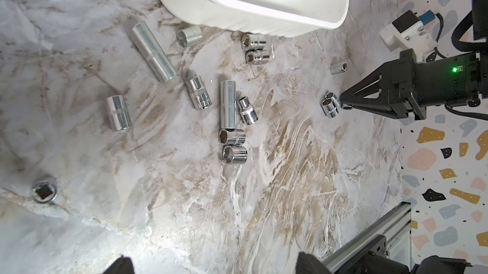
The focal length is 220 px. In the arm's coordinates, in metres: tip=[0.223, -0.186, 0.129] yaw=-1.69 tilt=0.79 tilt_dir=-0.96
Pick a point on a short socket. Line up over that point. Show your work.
Short socket: at (246, 109)
Going straight down, the gripper lands at: (134, 208)
Gap right in the picture ≈ 0.116 m
Gap up in the picture ≈ 0.087 m
Picture right, in the arm's axes = (cos(yaw), sin(yaw)) = (cos(-1.69), sin(-1.69)) = (-0.119, -0.993)
Picture up, in the arm's axes = (-sin(yaw), cos(yaw)) = (0.993, -0.119)
Move = gap right × picture right + gap up × picture up = 0.116 × (-0.119, -0.993) + 0.087 × (0.993, -0.119) = (0.073, -0.126) m
Target = tip + move = (0.223, -0.186) + (0.073, -0.126) = (0.296, -0.312) m
Length of the move = √(0.073² + (-0.126)²) = 0.146 m
Lined up before the move (within 0.02 m)? 0.146 ≥ 0.02, so no
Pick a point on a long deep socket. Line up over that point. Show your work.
Long deep socket: at (141, 35)
Going straight down, the gripper lands at: (134, 208)
Gap right in the picture ≈ 0.000 m
Gap up in the picture ≈ 0.133 m
Picture right, in the arm's axes = (cos(yaw), sin(yaw)) = (cos(-1.69), sin(-1.69)) = (-0.119, -0.993)
Picture up, in the arm's axes = (-sin(yaw), cos(yaw)) = (0.993, -0.119)
Move = gap right × picture right + gap up × picture up = 0.000 × (-0.119, -0.993) + 0.133 × (0.993, -0.119) = (0.132, -0.016) m
Target = tip + move = (0.223, -0.186) + (0.132, -0.016) = (0.355, -0.202) m
Length of the move = √(0.132² + (-0.016)²) = 0.133 m
Lined up before the move (within 0.02 m)? 0.133 ≥ 0.02, so no
